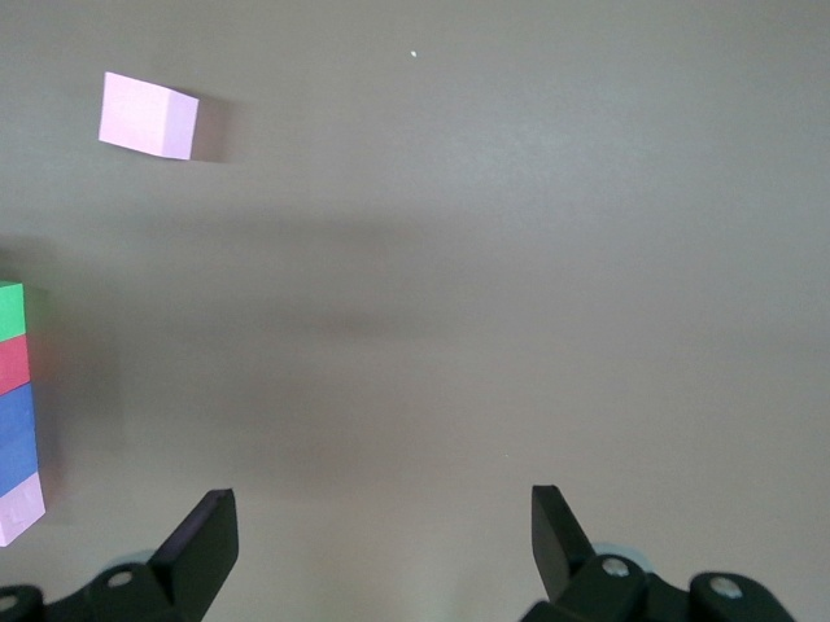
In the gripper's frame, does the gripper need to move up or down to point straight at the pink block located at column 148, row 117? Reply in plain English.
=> For pointing at the pink block located at column 148, row 117, the required vertical shift in the end effector's frame is up.
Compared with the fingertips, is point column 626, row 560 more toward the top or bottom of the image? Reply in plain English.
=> Point column 626, row 560 is closer to the bottom edge than the fingertips.
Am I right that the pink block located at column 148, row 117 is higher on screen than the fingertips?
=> Yes.
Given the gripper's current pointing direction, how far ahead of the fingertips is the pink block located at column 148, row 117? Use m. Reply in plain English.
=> Measured along the approach axis, the fingertips are short of the pink block located at column 148, row 117 by 0.324 m.
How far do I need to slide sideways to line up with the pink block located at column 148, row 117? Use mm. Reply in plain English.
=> Centering the tool tip on the pink block located at column 148, row 117 calls for a sideways translation of 235 mm left.
